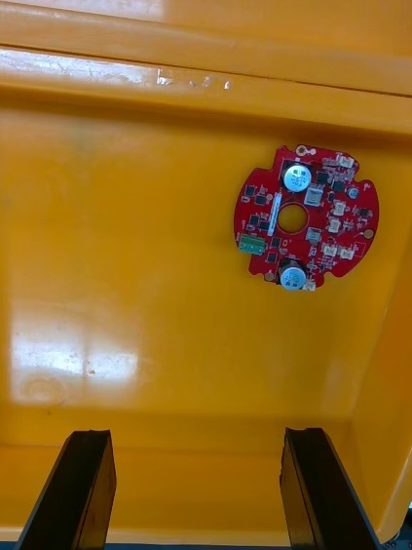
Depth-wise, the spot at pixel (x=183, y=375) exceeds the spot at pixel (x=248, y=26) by 9.1 cm.
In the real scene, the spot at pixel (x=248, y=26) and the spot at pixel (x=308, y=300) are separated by 18.0 cm, point to point.
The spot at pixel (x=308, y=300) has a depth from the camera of 27.9 cm.
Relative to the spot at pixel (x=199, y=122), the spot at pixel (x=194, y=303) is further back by 4.8 cm.
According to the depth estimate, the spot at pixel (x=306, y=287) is 25.6 cm from the camera.
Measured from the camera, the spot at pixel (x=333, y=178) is 23.4 cm away.
